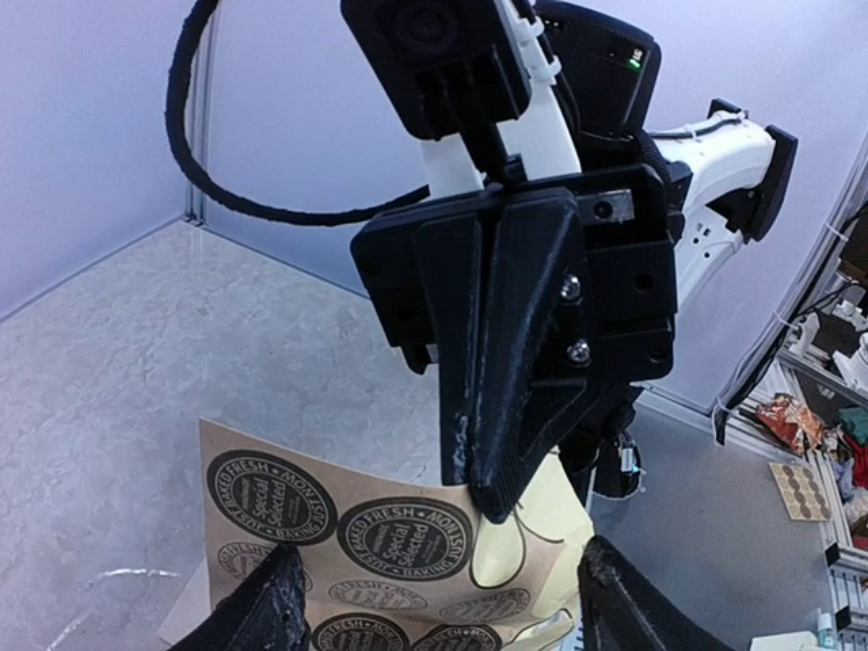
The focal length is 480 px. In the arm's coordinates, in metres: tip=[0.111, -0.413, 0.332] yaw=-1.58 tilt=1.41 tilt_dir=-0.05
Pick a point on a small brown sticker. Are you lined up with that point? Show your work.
Small brown sticker: pixel (377, 596)
Spot straight below the gripper: (441, 563)
Error right in the picture ≈ -0.012 m
Error up in the picture ≈ -0.005 m
Picture right, in the arm's axes = (cos(yaw), sin(yaw)) = (cos(-1.58), sin(-1.58)) = (-0.009, -1.000)
Picture up, in the arm's axes = (-sin(yaw), cos(yaw)) = (1.000, -0.009)
Move = error right × picture right + error up × picture up = -0.012 × (-0.009, -1.000) + (-0.005) × (1.000, -0.009) = (-0.005, 0.012) m
Goal = tip + move = (0.111, -0.413) + (-0.005, 0.012) = (0.106, -0.401) m
Length of the move = √((-0.005)² + 0.012²) = 0.013 m
Lined up (within 0.02 m)? 0.013 < 0.02, so yes
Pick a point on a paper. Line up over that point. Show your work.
Paper: pixel (408, 570)
Spot straight below the gripper: (441, 563)
Error right in the picture ≈ -0.007 m
Error up in the picture ≈ -0.003 m
Picture right, in the arm's axes = (cos(yaw), sin(yaw)) = (cos(-1.58), sin(-1.58)) = (-0.009, -1.000)
Picture up, in the arm's axes = (-sin(yaw), cos(yaw)) = (1.000, -0.009)
Move = error right × picture right + error up × picture up = -0.007 × (-0.009, -1.000) + (-0.003) × (1.000, -0.009) = (-0.003, 0.007) m
Goal = tip + move = (0.111, -0.413) + (-0.003, 0.007) = (0.108, -0.406) m
Length of the move = √((-0.003)² + 0.007²) = 0.008 m
Lined up before moving (within 0.02 m)? 0.008 < 0.02, so yes
